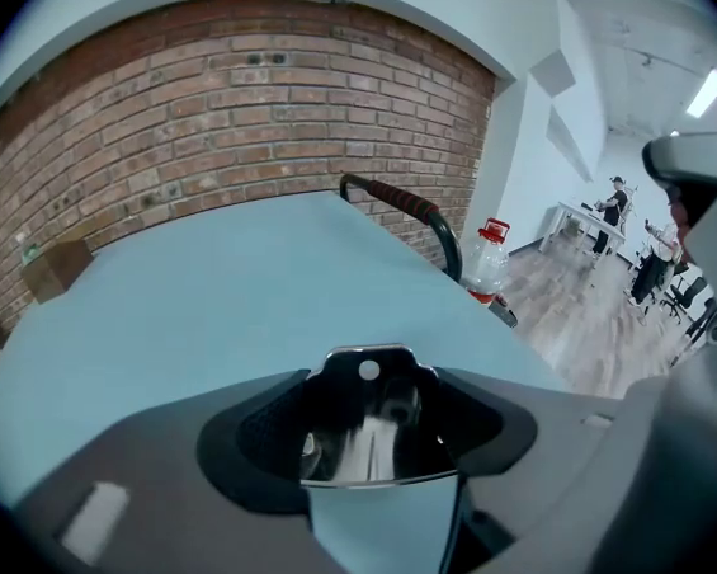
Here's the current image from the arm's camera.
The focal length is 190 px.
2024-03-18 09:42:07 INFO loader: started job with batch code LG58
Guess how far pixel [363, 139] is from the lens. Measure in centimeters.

about 57.3 cm

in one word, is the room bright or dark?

bright

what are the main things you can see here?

table, brick wall, box, plastic jug, gripper, people

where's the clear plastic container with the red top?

it's next to the black curved handle, by the edge of the light blue table.

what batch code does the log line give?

the batch code in the log line is LG58.

